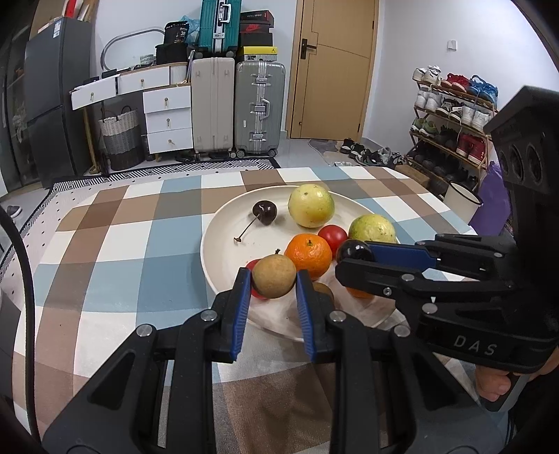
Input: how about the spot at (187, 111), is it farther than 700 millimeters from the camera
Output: Yes
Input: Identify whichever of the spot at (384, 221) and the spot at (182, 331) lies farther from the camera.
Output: Farther: the spot at (384, 221)
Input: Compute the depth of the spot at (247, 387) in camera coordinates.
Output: Roughly 124 millimeters from the viewpoint.
